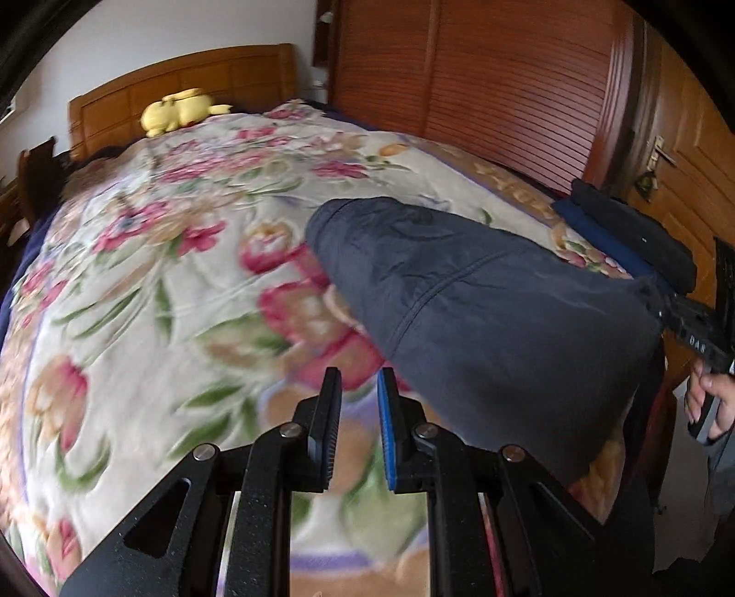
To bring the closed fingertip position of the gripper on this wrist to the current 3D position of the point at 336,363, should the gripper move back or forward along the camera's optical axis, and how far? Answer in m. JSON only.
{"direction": "forward", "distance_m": 0.148}

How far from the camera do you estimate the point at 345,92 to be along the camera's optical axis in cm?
122.0

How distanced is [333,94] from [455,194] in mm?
1270

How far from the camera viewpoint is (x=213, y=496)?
0.06 metres

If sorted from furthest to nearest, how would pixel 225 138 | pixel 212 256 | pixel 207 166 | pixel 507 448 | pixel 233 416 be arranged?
pixel 225 138, pixel 207 166, pixel 212 256, pixel 233 416, pixel 507 448

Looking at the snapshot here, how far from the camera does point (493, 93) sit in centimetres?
65.4

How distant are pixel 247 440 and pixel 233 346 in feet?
0.34

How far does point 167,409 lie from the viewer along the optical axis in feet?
0.72

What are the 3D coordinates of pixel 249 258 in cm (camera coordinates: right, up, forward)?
(-15.7, 7.4, 37.8)

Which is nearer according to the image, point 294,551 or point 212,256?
point 294,551

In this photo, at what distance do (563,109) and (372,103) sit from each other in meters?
0.92

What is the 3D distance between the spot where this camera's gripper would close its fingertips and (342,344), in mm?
167

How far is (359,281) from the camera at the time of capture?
27.5 centimetres

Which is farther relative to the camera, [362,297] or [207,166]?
[207,166]

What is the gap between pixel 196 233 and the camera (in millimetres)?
428

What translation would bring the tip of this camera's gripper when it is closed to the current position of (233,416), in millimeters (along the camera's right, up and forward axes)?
(-114, -61, 98)

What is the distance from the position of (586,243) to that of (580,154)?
342 mm

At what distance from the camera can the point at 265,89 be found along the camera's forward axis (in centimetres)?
128.6

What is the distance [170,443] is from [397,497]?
0.676 ft

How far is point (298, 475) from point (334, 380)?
4.5 cm

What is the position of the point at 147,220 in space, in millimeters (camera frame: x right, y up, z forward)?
(-457, 195, 465)

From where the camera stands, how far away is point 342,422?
23.6 centimetres

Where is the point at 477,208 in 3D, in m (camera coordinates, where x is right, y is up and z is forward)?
(0.250, 0.219, 0.544)

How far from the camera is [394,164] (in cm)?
66.7

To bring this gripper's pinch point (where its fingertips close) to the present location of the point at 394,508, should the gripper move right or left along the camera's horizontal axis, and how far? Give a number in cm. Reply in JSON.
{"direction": "right", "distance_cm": 2.8}

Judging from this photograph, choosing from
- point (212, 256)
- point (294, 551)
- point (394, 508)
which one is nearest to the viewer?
point (294, 551)

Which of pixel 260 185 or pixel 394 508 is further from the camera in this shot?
pixel 260 185
